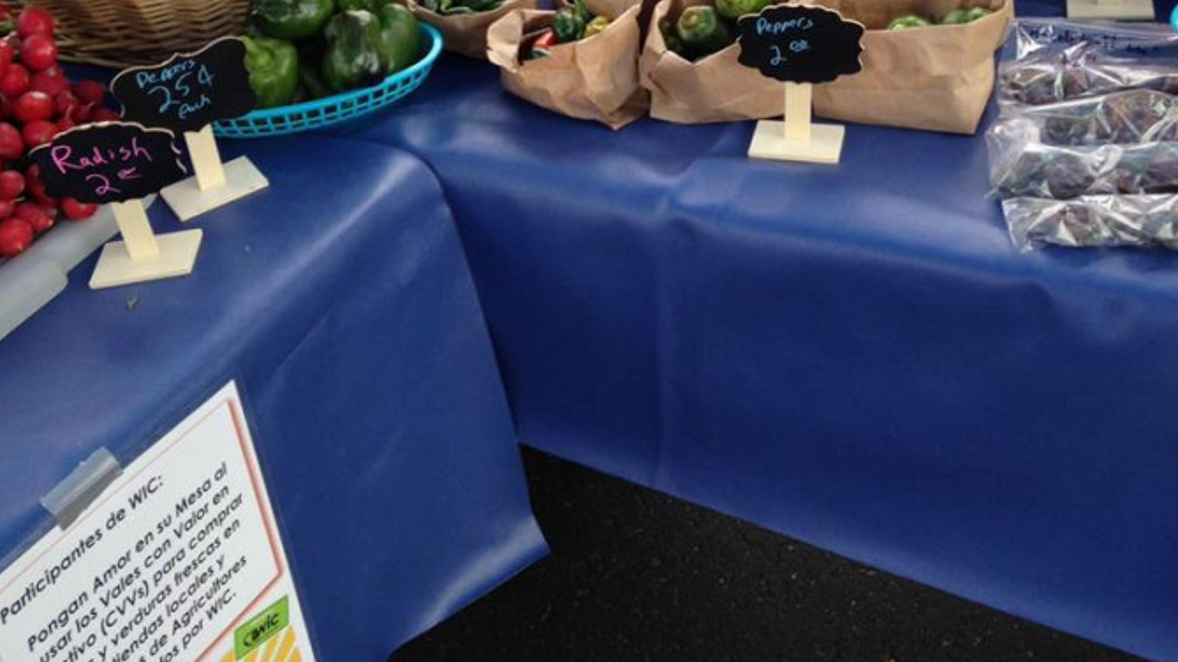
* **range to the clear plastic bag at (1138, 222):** 1.6m
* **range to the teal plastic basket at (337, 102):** 1.8m
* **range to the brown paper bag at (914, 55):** 1.7m
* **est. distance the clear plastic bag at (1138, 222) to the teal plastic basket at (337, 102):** 0.7m
